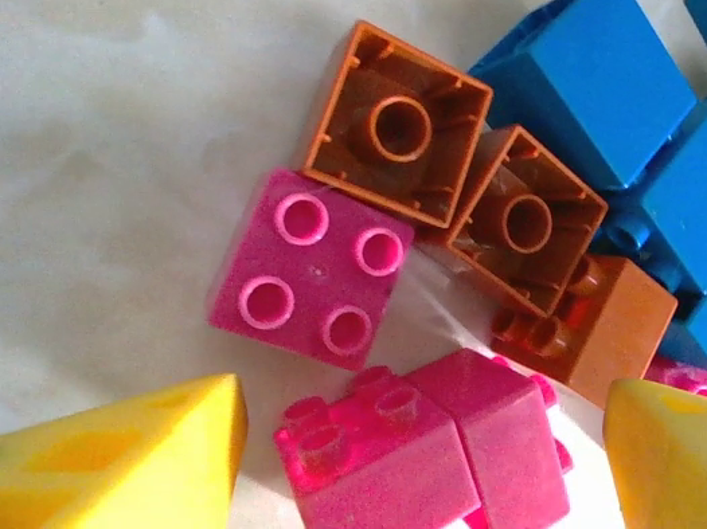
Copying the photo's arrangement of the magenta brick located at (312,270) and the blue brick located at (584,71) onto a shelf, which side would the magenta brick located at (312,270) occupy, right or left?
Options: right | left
left
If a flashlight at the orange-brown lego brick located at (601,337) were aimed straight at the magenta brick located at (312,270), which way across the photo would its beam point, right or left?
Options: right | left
left
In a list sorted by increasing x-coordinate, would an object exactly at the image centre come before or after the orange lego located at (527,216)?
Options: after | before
before
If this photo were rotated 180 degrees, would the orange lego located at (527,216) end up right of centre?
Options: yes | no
no
